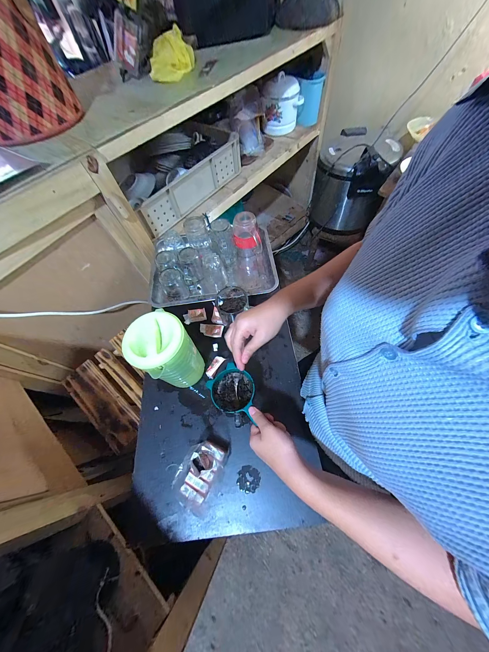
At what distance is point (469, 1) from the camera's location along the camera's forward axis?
2.420 ft

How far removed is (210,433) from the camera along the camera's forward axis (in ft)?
1.594

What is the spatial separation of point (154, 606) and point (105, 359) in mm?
588

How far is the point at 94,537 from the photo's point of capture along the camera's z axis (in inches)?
16.52

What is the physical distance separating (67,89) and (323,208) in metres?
1.099

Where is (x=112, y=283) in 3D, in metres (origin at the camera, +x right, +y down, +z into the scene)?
(-0.472, -0.150, 0.762)

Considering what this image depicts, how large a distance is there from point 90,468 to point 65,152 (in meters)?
0.847

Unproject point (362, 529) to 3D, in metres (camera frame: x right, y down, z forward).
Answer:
(0.135, 0.232, 0.244)

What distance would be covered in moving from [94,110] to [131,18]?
0.337 metres

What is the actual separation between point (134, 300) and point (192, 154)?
0.731 meters

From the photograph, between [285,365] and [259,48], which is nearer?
[285,365]

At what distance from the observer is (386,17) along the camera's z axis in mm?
889

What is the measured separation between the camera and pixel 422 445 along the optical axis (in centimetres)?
18.3

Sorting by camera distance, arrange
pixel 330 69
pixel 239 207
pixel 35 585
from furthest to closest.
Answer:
pixel 239 207 > pixel 330 69 > pixel 35 585

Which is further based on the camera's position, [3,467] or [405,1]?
[405,1]

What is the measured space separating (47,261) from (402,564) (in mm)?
902

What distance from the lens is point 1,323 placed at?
58.9 cm

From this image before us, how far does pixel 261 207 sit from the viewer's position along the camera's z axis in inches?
66.95

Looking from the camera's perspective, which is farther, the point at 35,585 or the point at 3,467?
the point at 3,467

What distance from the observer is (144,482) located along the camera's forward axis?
1.477 ft

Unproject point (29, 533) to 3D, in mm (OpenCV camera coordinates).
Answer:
(-338, 326, 335)

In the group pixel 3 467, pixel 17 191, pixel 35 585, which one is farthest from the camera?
pixel 17 191

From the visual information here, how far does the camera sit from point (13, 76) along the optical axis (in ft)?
1.602
